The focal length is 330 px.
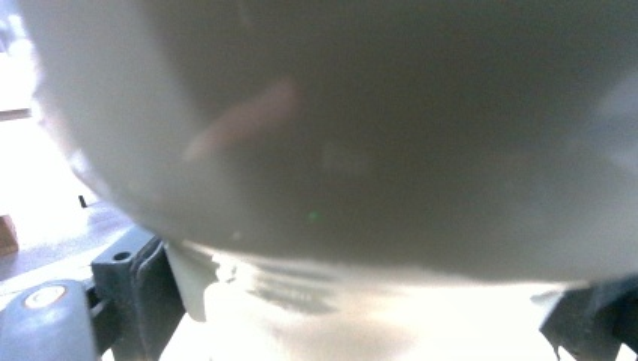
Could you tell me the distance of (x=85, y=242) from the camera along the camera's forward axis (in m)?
1.555

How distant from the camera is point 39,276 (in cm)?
135.6

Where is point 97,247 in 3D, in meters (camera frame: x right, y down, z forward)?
(-1.044, 0.313, 1.523)

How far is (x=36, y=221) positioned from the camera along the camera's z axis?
5.620ft

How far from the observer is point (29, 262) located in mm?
1433

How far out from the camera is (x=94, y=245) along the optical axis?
1.531 metres

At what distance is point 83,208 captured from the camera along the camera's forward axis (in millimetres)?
1837

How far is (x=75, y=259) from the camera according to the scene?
1.444m

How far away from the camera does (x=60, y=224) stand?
1.694 m

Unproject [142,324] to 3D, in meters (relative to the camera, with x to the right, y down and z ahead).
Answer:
(-0.037, 0.030, 0.068)

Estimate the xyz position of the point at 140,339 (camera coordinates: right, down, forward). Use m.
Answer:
(-0.038, 0.034, 0.069)

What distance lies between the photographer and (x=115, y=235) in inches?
63.19
